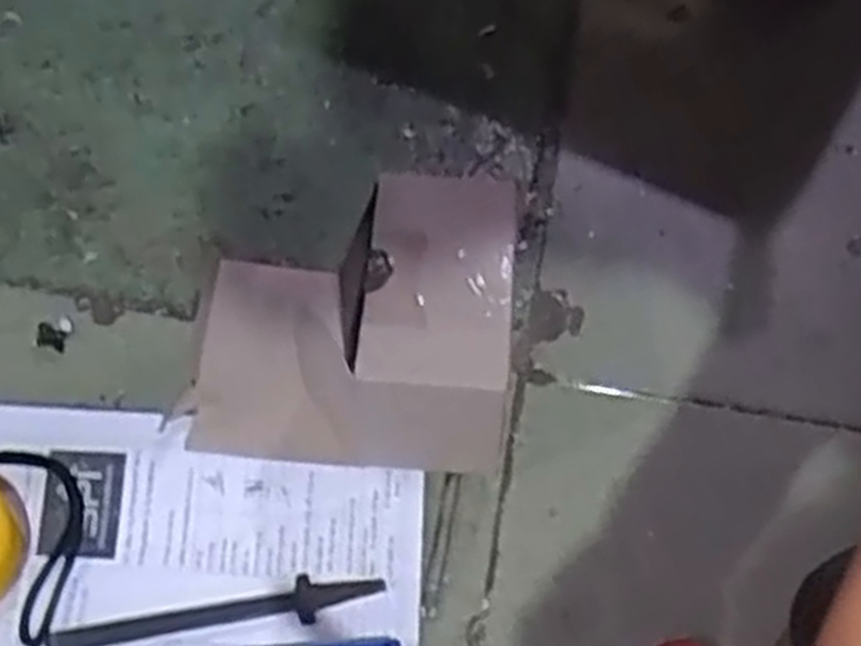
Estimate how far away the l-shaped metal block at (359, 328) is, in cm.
52.6
